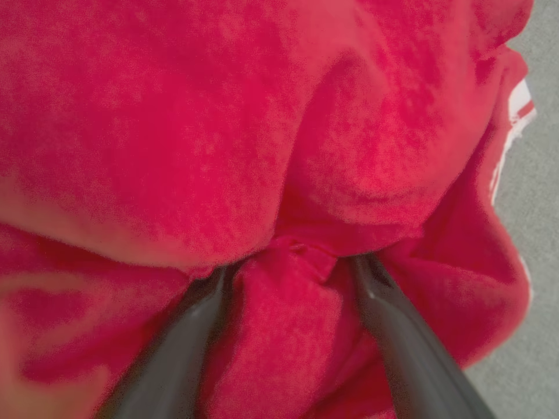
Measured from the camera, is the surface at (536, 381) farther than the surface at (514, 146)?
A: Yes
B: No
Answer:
B
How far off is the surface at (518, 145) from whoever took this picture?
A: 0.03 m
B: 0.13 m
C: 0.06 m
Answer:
B
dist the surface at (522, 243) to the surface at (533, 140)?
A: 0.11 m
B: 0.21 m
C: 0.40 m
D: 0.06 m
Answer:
D
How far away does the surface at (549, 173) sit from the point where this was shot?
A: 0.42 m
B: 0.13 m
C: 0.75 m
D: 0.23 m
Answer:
B
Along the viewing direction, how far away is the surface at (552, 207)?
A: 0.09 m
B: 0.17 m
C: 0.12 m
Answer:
C
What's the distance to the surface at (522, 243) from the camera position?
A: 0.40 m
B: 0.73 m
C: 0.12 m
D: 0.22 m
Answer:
C
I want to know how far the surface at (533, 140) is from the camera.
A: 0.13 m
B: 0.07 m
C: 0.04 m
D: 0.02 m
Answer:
A
